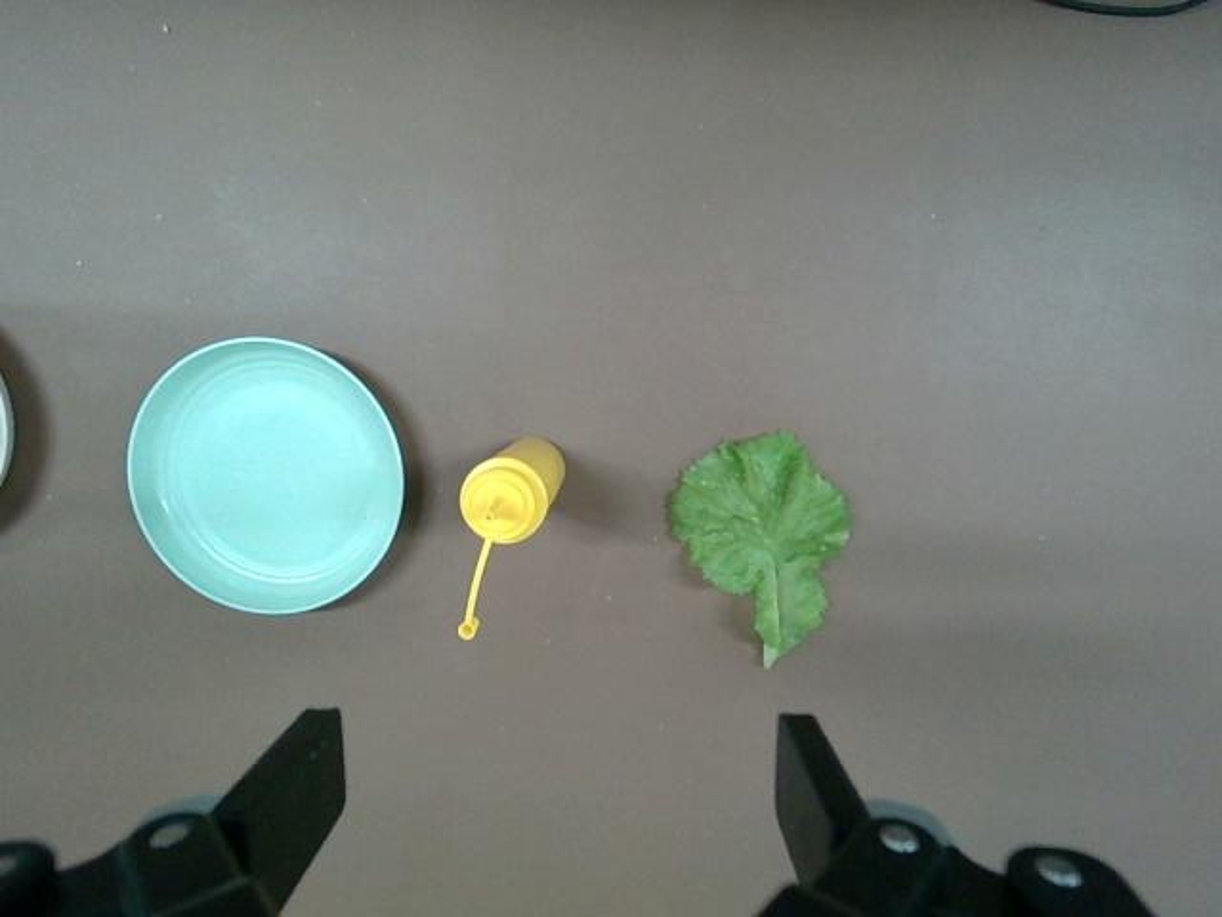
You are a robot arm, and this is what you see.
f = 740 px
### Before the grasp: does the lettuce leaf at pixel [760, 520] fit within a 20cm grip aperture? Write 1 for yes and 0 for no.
1

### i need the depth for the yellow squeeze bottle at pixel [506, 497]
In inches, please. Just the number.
15.3

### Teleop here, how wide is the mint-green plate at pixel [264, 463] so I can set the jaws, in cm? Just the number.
19.8

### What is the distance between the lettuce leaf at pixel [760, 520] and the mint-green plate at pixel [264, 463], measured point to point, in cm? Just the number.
36.4

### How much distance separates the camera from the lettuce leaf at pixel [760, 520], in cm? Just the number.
53.2

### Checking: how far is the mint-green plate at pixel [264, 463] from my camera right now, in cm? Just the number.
53.9

